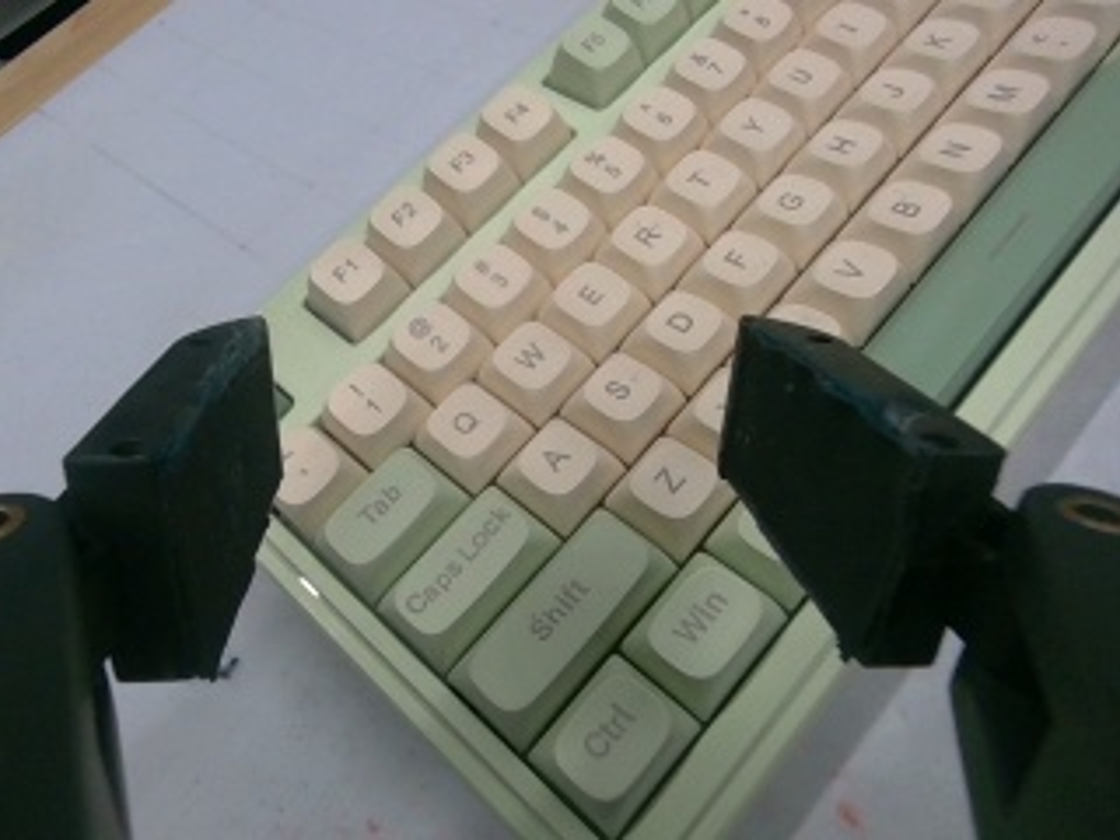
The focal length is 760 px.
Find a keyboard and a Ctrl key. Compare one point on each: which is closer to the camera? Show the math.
Keyboard: at (897, 173), depth ≈ 16.0 cm
Ctrl key: at (607, 750), depth ≈ 11.5 cm
Comparison: 11.5 < 16.0
Closer to the camera: Ctrl key
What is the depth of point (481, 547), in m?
0.14
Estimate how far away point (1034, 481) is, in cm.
14.7
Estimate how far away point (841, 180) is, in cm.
15.9
